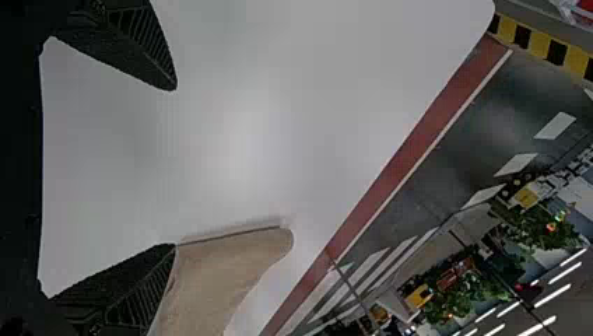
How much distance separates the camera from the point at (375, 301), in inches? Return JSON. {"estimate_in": 282.1}
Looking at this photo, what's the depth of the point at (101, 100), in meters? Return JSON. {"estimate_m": 0.211}
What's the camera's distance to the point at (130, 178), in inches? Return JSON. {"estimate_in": 10.6}
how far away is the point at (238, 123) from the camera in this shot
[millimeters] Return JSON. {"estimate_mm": 295}
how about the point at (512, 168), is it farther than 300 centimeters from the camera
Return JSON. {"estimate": true}
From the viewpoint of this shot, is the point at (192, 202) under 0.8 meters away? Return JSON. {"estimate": true}
